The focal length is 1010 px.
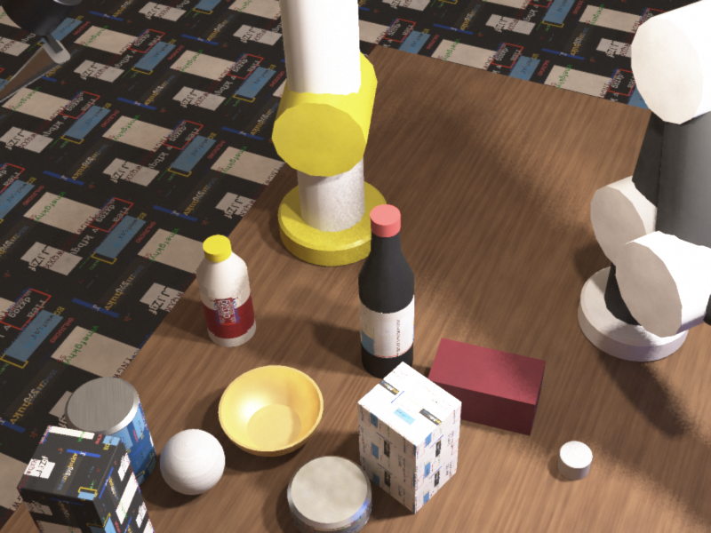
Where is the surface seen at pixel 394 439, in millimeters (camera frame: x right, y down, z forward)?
(37, 166, 974)

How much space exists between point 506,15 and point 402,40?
345mm

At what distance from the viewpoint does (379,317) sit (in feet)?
3.552

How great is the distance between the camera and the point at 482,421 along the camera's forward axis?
1.109 meters

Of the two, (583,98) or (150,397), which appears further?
(583,98)

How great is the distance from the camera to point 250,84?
9.567 feet

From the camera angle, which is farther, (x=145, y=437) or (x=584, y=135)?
(x=584, y=135)

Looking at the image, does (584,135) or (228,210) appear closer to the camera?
(584,135)

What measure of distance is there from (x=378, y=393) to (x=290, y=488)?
0.453 feet

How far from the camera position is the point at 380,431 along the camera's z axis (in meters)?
0.985

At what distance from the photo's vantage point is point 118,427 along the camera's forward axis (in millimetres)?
995

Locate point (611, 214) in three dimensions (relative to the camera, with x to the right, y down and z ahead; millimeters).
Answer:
(269, -55, 1068)

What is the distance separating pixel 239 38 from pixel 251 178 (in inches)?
25.50

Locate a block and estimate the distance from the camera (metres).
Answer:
(490, 384), 1.080 metres

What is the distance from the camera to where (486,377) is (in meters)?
1.085

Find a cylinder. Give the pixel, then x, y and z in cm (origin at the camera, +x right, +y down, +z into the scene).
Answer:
(574, 460), at (22.7, 20.1, 104.9)

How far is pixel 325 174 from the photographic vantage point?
46.74 inches

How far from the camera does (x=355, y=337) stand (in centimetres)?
120.5

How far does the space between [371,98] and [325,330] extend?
0.281 meters
